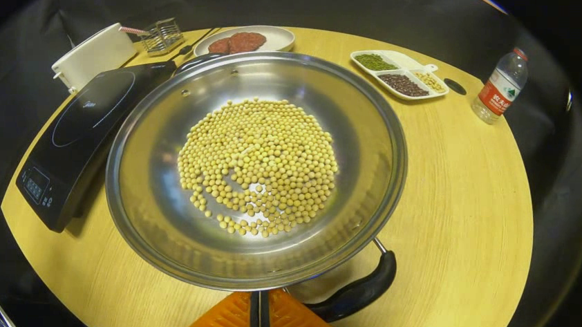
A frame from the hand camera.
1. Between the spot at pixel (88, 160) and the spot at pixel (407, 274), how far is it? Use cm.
40.0
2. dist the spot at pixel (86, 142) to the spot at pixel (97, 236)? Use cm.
15.3
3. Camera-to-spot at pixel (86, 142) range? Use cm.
21.3
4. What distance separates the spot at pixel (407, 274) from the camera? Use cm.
17.5
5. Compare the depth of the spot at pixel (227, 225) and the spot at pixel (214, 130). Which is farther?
spot at pixel (214, 130)
